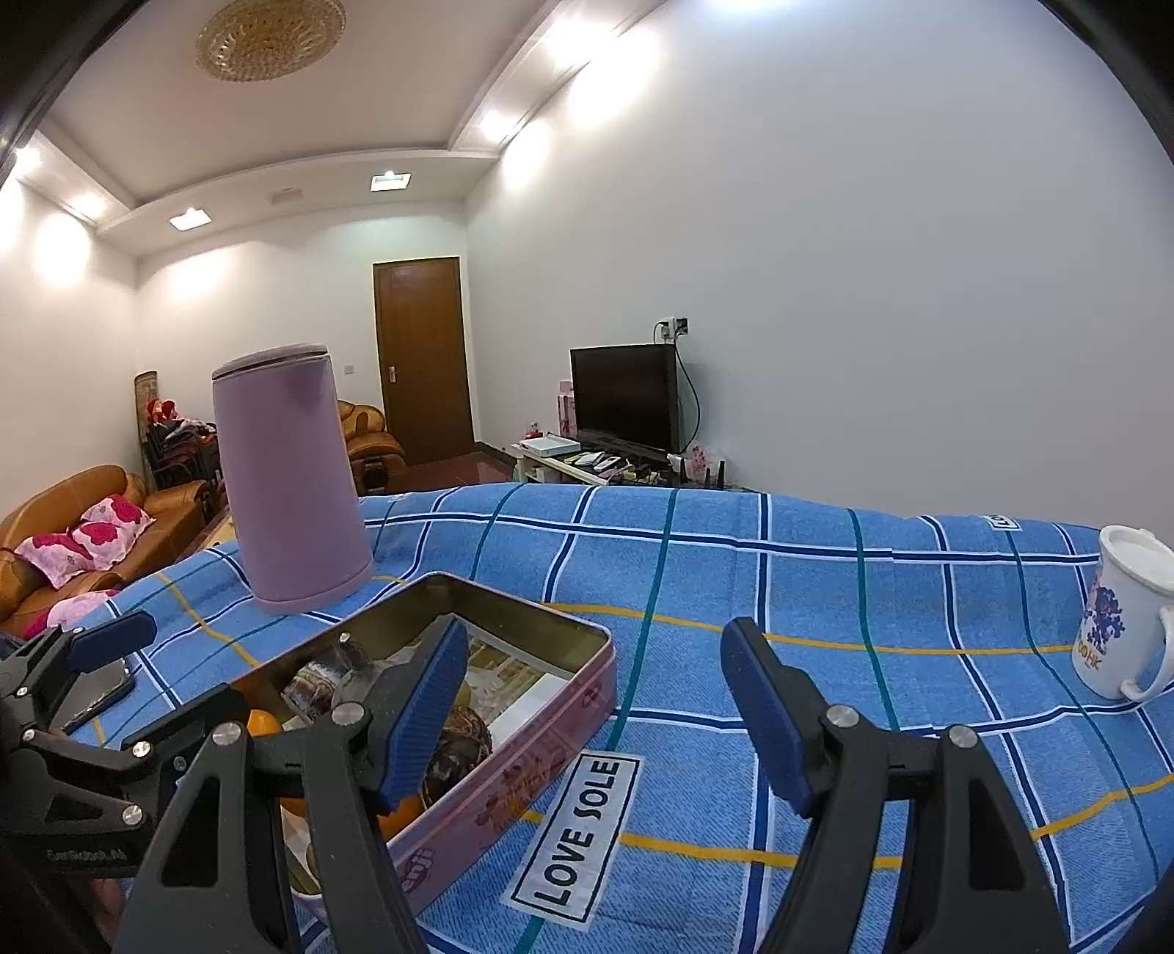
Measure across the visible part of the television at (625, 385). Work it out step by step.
True span: about 48.9 cm
Edge pixels: (623, 346), (629, 455)
Apparent span = sqrt((629 - 623)^2 + (455 - 346)^2) = 109 px
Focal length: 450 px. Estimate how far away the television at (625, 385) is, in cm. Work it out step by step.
Depth = focal length * true span / apparent span = 450 * 48.9 / 109 = 201.9 cm
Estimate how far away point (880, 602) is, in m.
0.27
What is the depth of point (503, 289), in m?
3.24
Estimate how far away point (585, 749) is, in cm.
20.7
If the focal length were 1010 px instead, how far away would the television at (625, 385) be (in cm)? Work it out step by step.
Depth = focal length * true span / apparent span = 1010 * 48.9 / 109 = 453.1 cm
